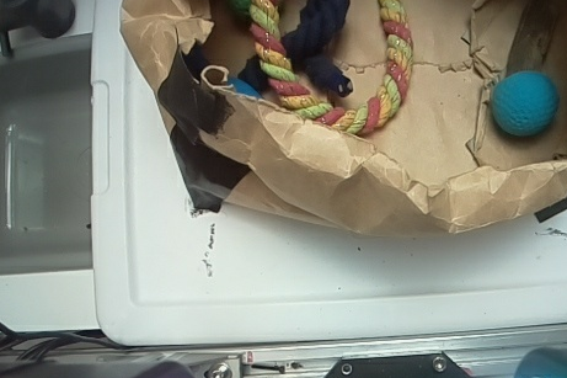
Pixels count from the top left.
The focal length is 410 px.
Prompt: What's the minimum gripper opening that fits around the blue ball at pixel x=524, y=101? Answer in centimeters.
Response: approximately 4.1 centimeters

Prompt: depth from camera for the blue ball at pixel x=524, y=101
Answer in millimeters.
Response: approximately 251 millimeters

